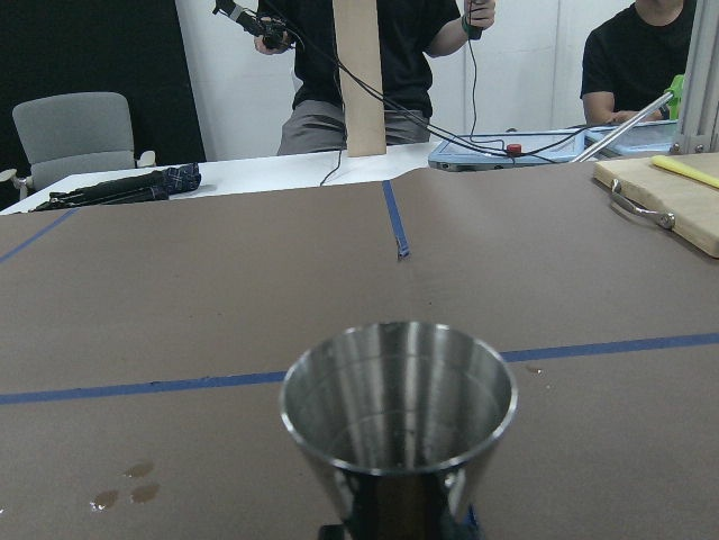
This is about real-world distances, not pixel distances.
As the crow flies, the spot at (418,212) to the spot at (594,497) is 37.6 centimetres.
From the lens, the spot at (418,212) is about 55.6 centimetres away.
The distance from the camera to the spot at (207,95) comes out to 238.4 centimetres.
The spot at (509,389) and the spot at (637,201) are 42.7 centimetres apart.
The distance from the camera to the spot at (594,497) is 21.7 centimetres.
